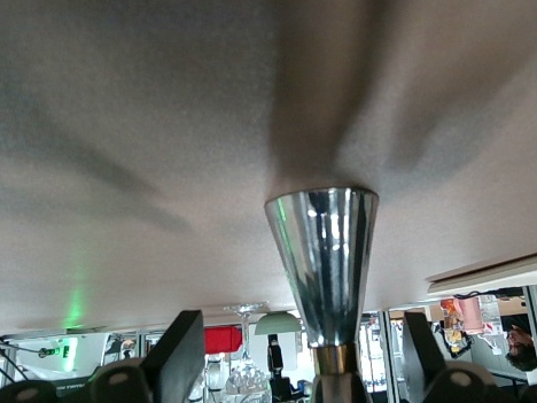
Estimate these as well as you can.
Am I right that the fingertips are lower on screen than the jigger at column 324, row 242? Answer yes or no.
Yes

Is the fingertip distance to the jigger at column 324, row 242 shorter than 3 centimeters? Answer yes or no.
No

